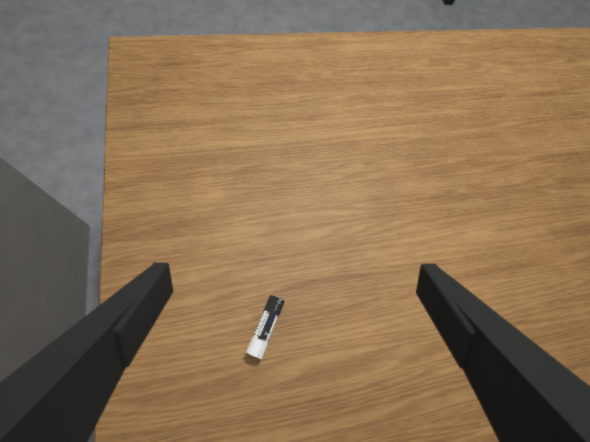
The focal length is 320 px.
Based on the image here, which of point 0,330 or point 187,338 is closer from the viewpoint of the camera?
point 187,338

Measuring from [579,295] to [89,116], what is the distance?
152.4 centimetres

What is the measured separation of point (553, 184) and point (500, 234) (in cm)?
13.7

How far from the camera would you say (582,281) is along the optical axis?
0.429 m

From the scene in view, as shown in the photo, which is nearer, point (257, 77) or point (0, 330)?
point (257, 77)

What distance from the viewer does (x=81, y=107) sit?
126.6 centimetres

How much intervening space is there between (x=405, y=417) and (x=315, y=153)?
33.6 centimetres

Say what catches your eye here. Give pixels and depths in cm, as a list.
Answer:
- battery (265, 327): 34.3 cm

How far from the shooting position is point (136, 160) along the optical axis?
1.373 ft

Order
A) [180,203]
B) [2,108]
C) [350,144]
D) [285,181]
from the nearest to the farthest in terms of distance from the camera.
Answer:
1. [180,203]
2. [285,181]
3. [350,144]
4. [2,108]

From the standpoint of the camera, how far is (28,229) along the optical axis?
2.537 feet

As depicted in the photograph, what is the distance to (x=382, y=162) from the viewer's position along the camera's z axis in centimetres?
46.3

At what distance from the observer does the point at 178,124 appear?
446 mm

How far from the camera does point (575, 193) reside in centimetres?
48.3

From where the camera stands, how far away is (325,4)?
1.670m

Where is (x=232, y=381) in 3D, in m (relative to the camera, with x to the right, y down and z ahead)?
(-0.066, 0.168, 0.337)

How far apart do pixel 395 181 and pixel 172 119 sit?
0.325 meters

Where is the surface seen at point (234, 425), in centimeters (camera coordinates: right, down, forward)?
(-6.1, 20.5, 32.2)
